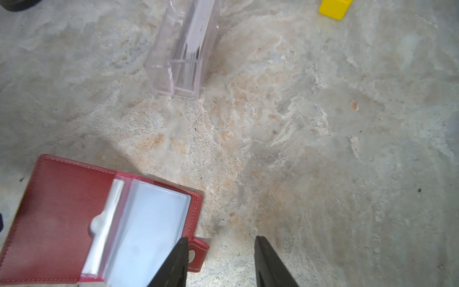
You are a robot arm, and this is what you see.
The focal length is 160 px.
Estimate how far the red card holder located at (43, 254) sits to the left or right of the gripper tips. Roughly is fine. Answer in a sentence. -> The lateral offset of the red card holder located at (43, 254) from the gripper fingertips is 17 centimetres to the left.
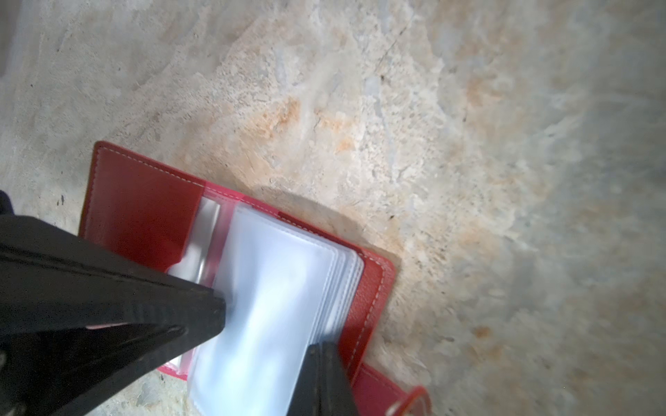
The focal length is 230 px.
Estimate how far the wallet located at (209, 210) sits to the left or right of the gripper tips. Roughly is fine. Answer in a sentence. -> The lateral offset of the wallet located at (209, 210) from the gripper fingertips is 6 centimetres to the left.
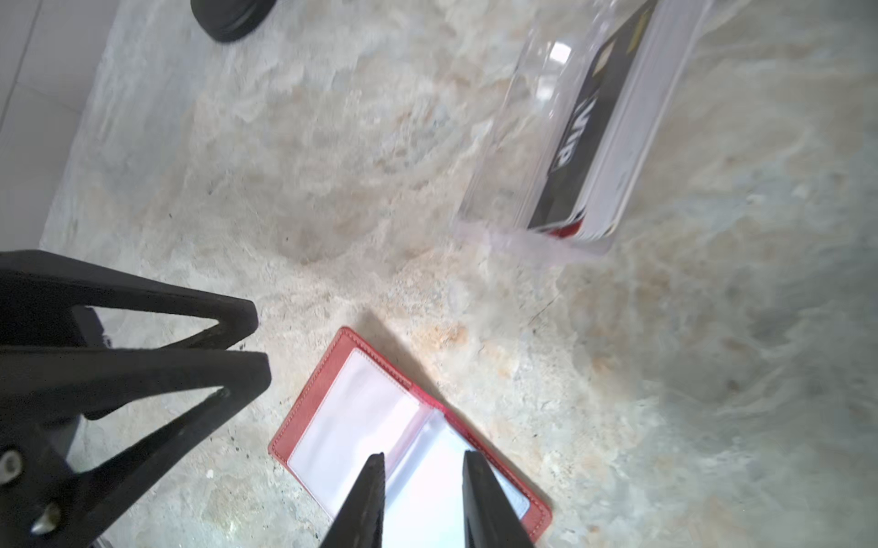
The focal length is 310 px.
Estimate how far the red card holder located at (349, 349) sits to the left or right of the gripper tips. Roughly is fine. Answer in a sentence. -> The lateral offset of the red card holder located at (349, 349) from the gripper fingertips is 5 centimetres to the left.
